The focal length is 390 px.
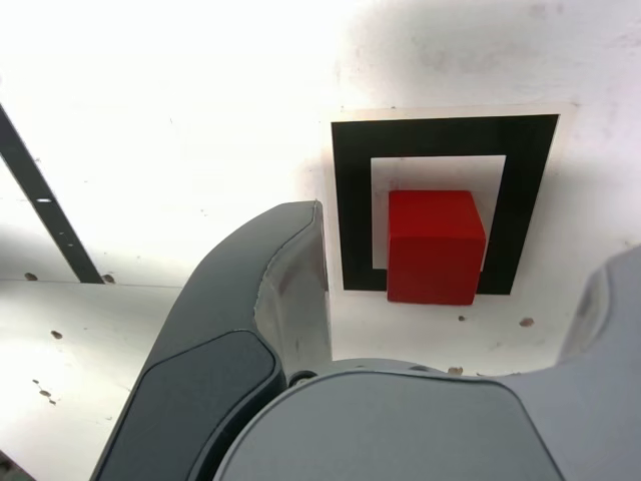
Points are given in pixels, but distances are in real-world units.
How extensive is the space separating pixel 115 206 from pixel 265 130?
0.357 ft

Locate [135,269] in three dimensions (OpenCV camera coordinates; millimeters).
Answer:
(-122, 19, 260)

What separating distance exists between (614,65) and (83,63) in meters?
0.227

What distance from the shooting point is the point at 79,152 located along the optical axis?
211 millimetres

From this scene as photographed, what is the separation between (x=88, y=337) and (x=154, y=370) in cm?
30.0

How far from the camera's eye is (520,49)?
0.151 metres

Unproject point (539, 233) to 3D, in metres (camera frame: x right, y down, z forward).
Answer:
(0.114, -0.004, 0.199)

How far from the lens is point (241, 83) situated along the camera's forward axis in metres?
0.176

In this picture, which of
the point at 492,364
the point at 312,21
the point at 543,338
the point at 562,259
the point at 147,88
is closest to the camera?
the point at 312,21

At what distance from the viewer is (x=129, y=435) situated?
6.1 cm

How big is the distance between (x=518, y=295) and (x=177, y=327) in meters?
0.207

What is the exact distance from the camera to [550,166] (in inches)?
6.98

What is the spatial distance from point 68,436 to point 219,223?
40.2 centimetres

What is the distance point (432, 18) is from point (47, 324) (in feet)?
1.141

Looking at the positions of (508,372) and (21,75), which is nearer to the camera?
(21,75)

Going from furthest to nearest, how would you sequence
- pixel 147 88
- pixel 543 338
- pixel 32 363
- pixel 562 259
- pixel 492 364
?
1. pixel 32 363
2. pixel 492 364
3. pixel 543 338
4. pixel 562 259
5. pixel 147 88

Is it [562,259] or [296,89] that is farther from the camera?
[562,259]

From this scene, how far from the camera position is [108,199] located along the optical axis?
0.228m

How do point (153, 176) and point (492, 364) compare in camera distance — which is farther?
point (492, 364)

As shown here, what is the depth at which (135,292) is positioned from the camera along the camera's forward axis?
27.4cm

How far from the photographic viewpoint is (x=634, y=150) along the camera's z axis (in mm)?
168

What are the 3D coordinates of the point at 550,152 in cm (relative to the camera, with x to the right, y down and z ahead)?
(10.4, -3.9, 17.4)

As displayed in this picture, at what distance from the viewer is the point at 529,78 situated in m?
0.157
